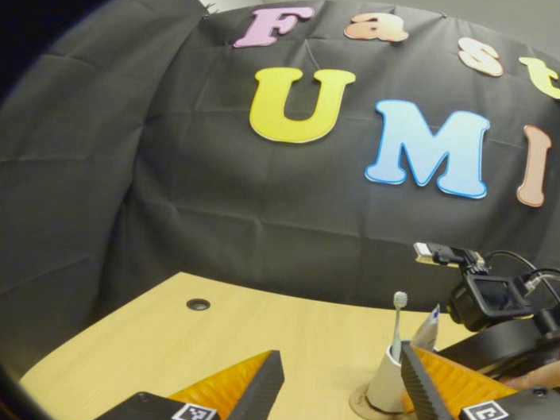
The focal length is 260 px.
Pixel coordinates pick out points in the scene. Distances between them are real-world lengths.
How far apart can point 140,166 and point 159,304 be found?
0.744m

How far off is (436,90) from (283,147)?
60.3cm

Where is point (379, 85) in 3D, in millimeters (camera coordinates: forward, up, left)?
(758, 519, -316)

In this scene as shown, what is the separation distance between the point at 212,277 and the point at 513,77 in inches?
61.01

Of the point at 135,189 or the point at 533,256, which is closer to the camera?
the point at 533,256

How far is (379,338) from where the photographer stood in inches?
18.13

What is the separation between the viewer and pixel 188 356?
35.2 centimetres

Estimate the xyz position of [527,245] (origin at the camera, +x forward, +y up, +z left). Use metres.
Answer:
(0.598, -0.125, -0.905)

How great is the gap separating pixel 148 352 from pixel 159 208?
0.721 m

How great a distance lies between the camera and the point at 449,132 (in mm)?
683

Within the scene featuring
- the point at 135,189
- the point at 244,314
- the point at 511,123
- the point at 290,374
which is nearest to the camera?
the point at 290,374

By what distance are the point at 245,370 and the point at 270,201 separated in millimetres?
740

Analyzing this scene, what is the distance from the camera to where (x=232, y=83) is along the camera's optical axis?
0.888m

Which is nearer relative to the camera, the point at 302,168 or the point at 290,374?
the point at 290,374

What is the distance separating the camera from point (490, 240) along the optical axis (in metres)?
0.646

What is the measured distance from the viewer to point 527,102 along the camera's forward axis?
22.48 inches

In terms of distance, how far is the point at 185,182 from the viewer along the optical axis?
918 mm

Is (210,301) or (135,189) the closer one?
(210,301)

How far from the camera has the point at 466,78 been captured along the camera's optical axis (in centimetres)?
65.4

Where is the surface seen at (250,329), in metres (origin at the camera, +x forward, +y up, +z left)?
(0.476, -0.275, 0.074)

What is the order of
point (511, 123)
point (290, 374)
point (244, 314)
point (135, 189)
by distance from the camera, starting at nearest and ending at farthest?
point (290, 374)
point (244, 314)
point (511, 123)
point (135, 189)

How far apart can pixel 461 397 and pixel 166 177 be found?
106.3 cm

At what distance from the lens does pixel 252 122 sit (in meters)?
0.871
